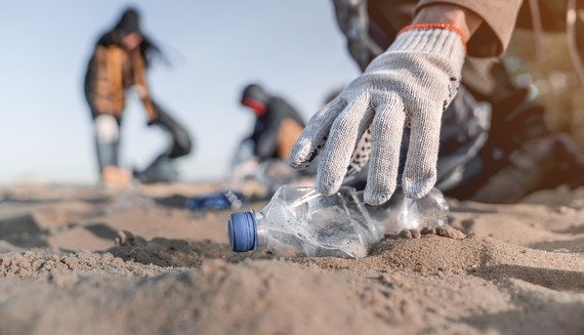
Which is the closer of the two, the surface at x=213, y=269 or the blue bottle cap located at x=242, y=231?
the surface at x=213, y=269
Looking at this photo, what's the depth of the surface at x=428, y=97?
57.1 centimeters
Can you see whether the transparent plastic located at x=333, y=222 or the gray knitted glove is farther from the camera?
the transparent plastic
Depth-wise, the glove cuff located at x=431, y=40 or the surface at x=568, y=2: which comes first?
the glove cuff located at x=431, y=40
